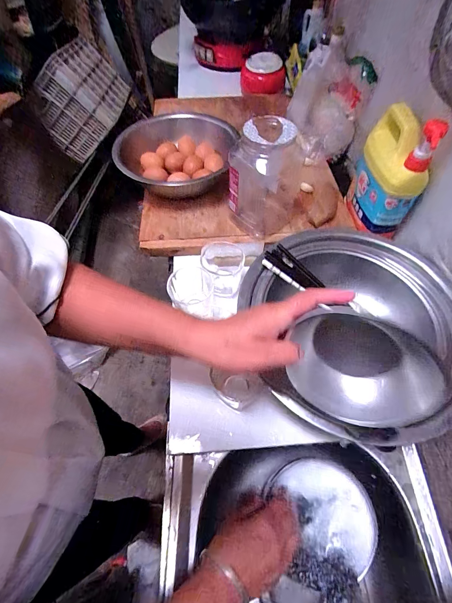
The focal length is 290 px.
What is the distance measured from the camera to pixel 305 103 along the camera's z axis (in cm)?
79.2

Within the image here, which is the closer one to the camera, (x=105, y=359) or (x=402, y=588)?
(x=402, y=588)

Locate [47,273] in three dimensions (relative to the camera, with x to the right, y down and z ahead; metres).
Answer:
(-0.164, -0.026, 0.265)

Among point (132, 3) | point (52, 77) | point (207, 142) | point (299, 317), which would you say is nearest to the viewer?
point (299, 317)

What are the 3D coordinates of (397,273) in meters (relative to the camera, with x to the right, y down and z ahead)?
(0.272, -0.045, 0.461)

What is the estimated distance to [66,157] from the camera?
1259mm

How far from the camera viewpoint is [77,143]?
1.240 meters

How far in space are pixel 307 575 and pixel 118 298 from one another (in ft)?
1.381

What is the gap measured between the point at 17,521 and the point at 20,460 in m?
0.046

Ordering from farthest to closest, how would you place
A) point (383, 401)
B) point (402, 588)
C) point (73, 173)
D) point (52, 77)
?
point (73, 173), point (52, 77), point (402, 588), point (383, 401)

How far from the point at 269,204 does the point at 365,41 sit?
0.395 metres

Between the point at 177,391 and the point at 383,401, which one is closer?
the point at 383,401

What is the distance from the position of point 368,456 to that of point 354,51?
79.8 centimetres

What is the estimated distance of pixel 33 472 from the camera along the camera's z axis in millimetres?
214

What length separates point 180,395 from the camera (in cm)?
43.2

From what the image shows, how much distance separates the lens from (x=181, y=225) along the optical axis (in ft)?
1.915

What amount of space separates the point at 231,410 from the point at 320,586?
0.240m

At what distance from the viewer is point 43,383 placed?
0.760 ft

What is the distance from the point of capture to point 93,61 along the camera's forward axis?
1.327m

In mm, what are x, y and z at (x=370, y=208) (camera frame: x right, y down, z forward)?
(261, -168, 523)

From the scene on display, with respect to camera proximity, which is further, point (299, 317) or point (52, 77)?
point (52, 77)

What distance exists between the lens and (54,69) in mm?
1064

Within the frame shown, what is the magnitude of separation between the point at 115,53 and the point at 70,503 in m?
2.213
